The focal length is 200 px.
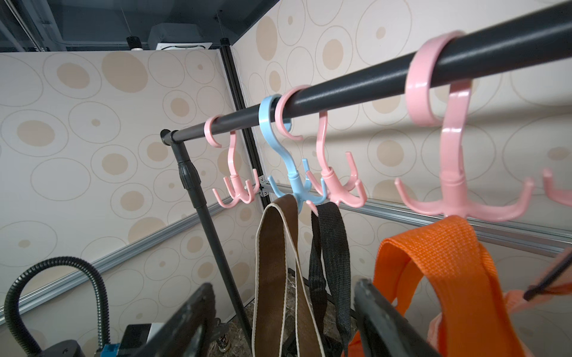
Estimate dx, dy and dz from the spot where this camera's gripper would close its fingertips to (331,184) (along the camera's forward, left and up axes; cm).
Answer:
(9.4, -4.3, 4.5)

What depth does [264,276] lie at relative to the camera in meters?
0.210

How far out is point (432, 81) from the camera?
10.1 cm

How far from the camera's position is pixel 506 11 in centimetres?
26.4

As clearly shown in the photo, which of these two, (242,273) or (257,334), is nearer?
(257,334)

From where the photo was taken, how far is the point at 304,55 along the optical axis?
1.692 feet

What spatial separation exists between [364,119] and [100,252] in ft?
2.588

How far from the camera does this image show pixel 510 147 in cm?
30.6

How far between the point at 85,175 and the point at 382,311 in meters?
0.740

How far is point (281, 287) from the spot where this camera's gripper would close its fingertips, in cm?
14.2

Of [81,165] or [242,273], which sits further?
[242,273]

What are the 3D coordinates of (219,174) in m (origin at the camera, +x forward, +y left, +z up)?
(0.783, 0.255, 0.012)

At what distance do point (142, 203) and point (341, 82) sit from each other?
2.315ft

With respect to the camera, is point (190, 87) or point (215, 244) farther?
point (190, 87)

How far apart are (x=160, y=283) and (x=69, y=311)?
21.0 centimetres

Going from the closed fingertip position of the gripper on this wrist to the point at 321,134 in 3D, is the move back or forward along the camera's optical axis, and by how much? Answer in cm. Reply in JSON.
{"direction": "forward", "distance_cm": 8.0}

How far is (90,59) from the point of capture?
527mm

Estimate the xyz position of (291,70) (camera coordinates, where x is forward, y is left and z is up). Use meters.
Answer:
(0.562, -0.020, 0.280)

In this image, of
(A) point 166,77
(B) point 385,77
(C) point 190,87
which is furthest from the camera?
(C) point 190,87

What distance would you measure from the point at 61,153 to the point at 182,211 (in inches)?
13.02

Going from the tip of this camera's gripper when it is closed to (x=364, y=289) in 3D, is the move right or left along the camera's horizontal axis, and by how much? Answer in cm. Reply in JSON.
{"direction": "right", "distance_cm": 3.4}

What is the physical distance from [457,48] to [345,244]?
0.145 meters

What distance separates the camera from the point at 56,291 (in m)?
0.506

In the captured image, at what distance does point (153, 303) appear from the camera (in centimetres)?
66.7

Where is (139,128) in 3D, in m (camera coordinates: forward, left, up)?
(0.606, 0.442, 0.139)

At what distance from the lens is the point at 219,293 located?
821 millimetres

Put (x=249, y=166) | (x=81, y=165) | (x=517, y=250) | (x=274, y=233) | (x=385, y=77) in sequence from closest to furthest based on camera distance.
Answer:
(x=385, y=77) → (x=274, y=233) → (x=517, y=250) → (x=81, y=165) → (x=249, y=166)
